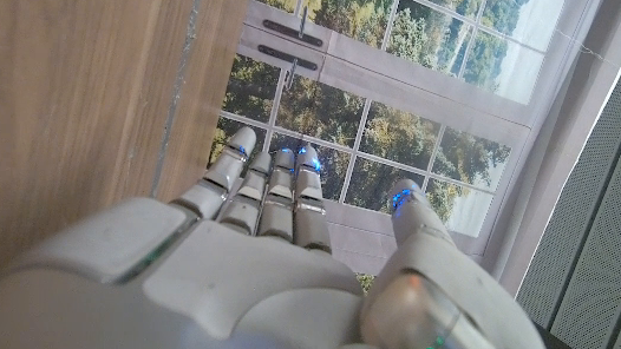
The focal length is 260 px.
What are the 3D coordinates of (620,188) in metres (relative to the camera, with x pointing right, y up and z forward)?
(1.251, -0.051, 1.033)

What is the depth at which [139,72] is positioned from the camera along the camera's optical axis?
0.696ft

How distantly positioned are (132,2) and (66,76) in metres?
0.068

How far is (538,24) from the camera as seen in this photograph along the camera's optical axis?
0.600 m

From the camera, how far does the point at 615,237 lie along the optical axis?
1.012m

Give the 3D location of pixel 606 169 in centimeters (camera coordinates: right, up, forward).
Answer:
(124.7, 2.0, 108.1)

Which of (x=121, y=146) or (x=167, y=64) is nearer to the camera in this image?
(x=121, y=146)

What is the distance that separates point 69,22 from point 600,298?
5.331 feet

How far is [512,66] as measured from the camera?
61.1 centimetres

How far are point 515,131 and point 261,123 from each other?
0.616 metres

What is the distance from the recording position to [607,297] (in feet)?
3.264

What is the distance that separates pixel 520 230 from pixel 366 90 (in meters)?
0.535

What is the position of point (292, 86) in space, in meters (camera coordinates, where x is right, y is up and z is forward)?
(-0.038, 0.170, 0.556)

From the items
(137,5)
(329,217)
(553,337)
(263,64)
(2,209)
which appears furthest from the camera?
(553,337)

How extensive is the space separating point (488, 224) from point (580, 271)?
0.813 m

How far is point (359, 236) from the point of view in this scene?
2.091 ft

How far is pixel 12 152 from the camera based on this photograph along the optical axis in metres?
0.126

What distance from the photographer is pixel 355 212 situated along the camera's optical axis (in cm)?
62.5

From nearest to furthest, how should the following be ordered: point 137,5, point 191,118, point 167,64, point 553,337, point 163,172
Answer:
point 137,5 < point 167,64 < point 163,172 < point 191,118 < point 553,337

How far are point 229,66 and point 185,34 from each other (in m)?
0.233

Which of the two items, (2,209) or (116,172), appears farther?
(116,172)

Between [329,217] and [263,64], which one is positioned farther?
[329,217]

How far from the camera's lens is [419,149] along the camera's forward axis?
621 mm
